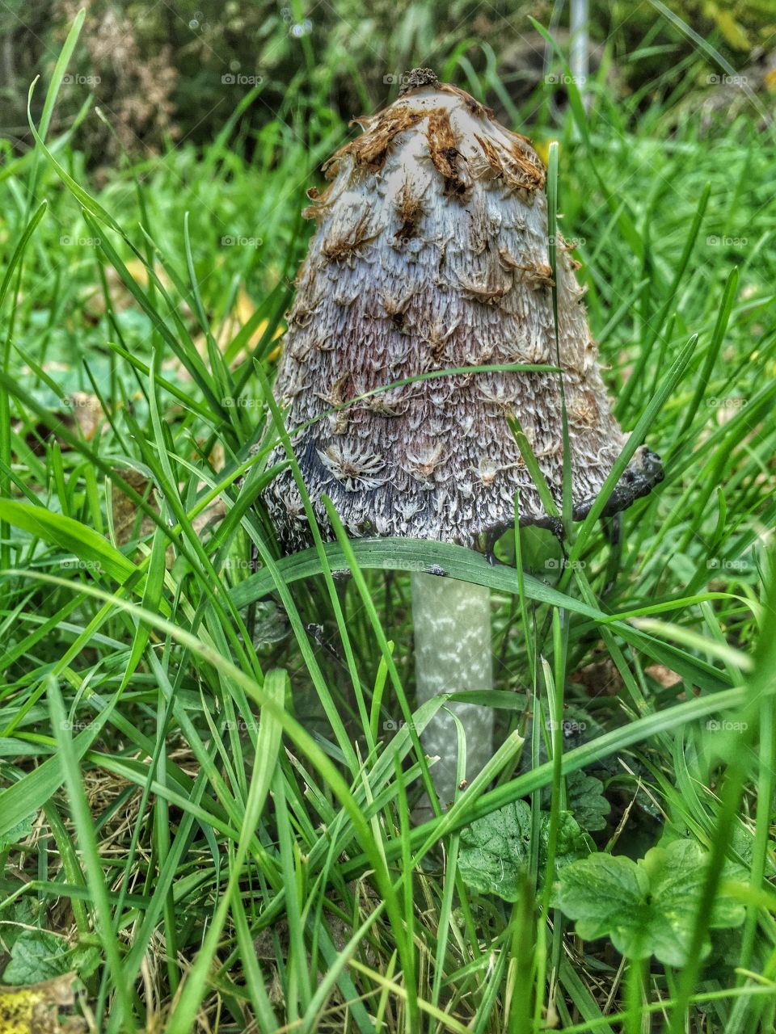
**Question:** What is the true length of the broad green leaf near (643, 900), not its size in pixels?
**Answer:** My estimate is 30 mm.

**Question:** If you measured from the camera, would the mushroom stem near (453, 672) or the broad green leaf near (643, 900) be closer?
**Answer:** That would be the broad green leaf.

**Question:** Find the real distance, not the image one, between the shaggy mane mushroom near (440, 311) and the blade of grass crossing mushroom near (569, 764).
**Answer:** Close to 83 mm.

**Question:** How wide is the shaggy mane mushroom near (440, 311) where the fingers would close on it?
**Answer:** Around 59 mm across.

